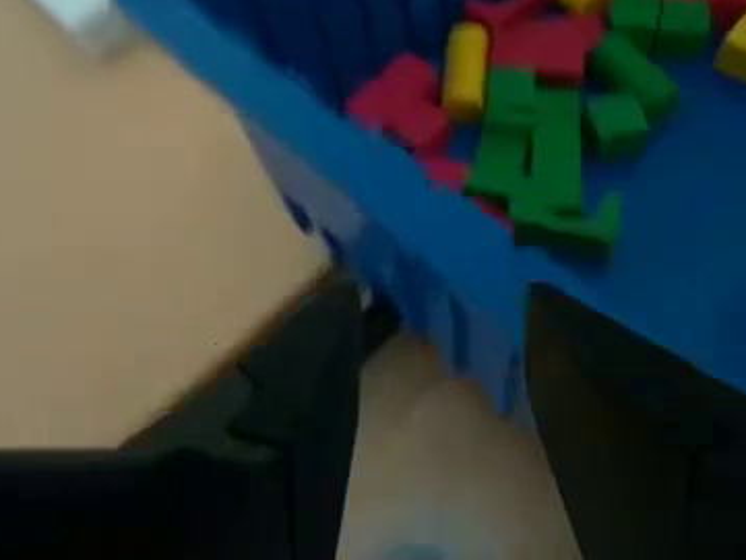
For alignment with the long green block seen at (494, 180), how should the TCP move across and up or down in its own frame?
Shift 5.4 cm to the right and 7.5 cm down.
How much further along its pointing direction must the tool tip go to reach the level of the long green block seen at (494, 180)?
28.7 cm ahead.
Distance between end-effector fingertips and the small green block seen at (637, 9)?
About 39.7 cm straight-line.
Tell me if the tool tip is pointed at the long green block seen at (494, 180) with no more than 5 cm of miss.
no
